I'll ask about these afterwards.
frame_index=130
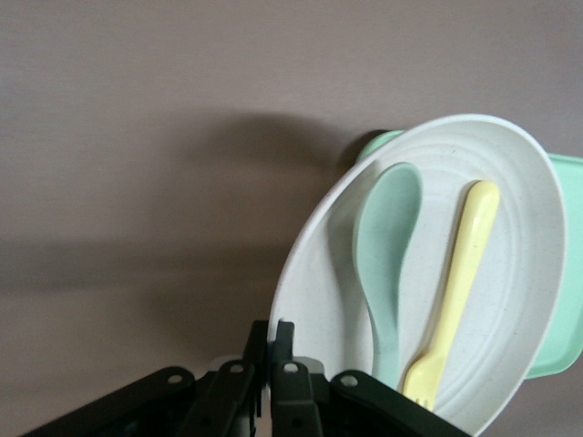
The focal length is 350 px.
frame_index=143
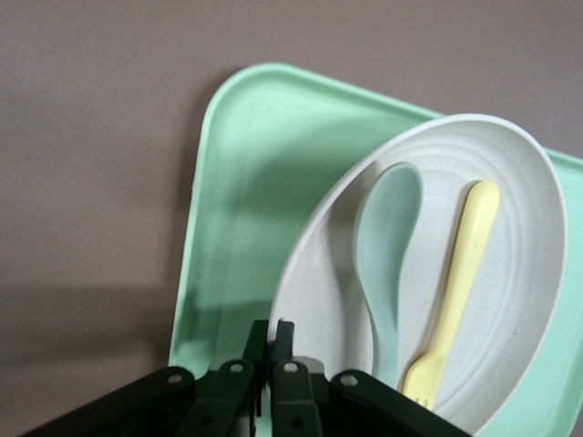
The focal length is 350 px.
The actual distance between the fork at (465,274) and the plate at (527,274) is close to 54 mm.
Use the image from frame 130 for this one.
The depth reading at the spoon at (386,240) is 163 mm.
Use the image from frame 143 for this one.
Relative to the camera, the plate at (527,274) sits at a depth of 222 mm.
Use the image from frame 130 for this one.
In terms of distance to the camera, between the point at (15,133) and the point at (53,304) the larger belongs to the point at (53,304).
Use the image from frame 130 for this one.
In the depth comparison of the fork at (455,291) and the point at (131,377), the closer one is the fork at (455,291).
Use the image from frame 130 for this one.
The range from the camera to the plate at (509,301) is 234 mm.
